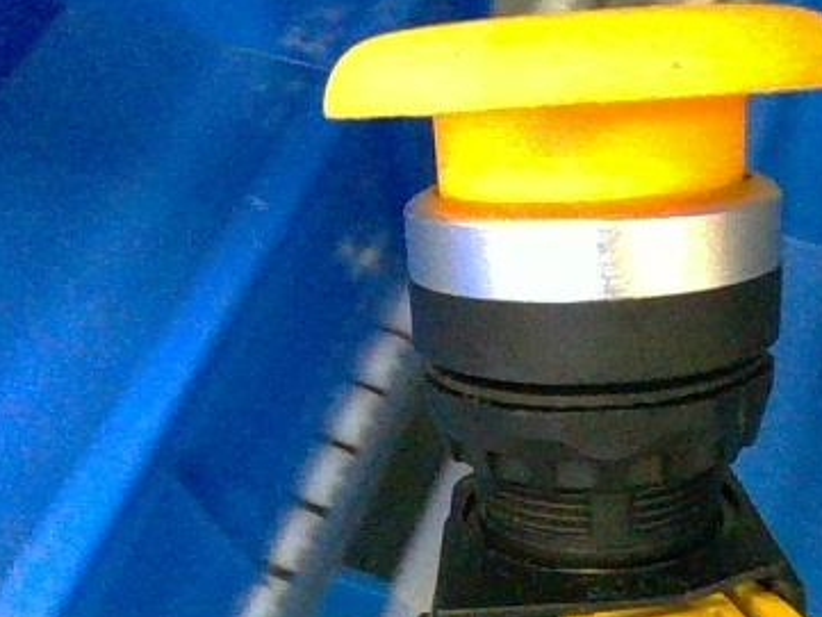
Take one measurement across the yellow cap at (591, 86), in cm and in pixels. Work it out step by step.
Physical size ≈ 1.3 cm
Endpoints: (589, 11), (595, 204)
Size in pixels = sqrt((595 - 589)^2 + (204 - 11)^2) = 193 px
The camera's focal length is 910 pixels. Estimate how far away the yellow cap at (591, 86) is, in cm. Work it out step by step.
Distance = focal length * physical size / size in pixels = 910 * 1.3 / 193 = 6.1 cm
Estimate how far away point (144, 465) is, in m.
0.257
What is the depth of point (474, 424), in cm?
7.0
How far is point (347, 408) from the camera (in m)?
0.439
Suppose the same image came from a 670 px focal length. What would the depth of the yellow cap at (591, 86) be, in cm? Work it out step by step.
Distance = focal length * physical size / size in pixels = 670 * 1.3 / 193 = 4.5 cm
